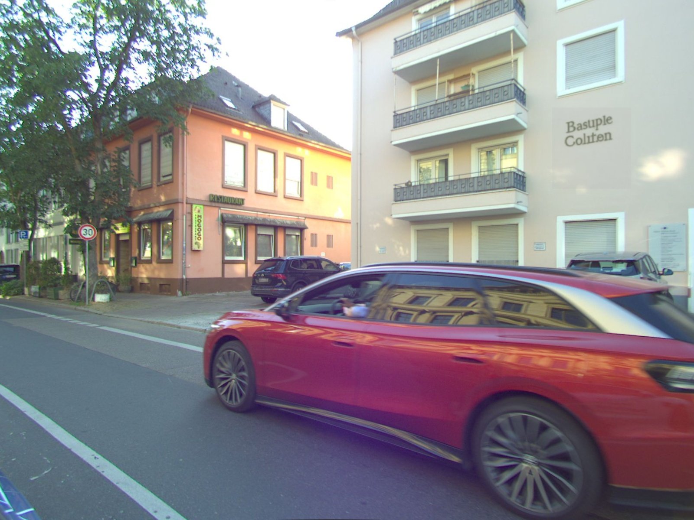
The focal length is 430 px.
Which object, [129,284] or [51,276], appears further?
[129,284]

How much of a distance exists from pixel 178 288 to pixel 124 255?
6.66 m

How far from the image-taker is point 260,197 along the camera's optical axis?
22.5 meters

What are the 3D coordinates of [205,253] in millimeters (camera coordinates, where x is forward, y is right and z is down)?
(19857, -6580, -316)

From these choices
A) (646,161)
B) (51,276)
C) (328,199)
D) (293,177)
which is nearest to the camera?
(646,161)

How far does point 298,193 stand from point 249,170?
3722 mm

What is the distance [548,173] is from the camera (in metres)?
13.7

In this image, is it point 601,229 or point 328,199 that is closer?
point 601,229

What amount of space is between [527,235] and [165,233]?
15.5 meters

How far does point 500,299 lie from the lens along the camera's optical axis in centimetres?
311

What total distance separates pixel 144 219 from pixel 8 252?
27132 mm

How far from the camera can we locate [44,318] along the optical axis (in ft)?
41.8

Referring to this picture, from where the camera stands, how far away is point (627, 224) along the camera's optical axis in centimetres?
1242

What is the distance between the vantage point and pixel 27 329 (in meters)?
10.2

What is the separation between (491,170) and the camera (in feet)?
50.0

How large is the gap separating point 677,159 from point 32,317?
19006mm

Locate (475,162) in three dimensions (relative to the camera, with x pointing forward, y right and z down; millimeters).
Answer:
(15218, 4473, -3300)

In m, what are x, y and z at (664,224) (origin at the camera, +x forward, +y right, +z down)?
(11.88, 8.51, -0.92)

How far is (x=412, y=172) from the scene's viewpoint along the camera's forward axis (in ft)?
55.1

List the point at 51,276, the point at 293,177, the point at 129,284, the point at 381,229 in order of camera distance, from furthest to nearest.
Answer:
the point at 293,177
the point at 129,284
the point at 51,276
the point at 381,229

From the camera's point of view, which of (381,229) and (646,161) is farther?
(381,229)

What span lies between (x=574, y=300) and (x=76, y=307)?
17.3 meters

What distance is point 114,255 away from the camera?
23.1 meters
